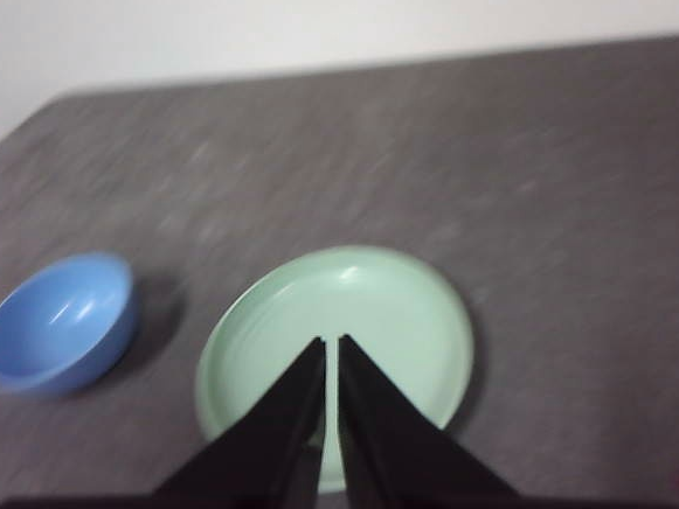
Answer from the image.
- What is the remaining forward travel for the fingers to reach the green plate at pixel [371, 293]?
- 11.4 in
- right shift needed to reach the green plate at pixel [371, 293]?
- yes
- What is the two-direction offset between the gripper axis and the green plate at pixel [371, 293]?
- right 1.4 in; down 5.5 in
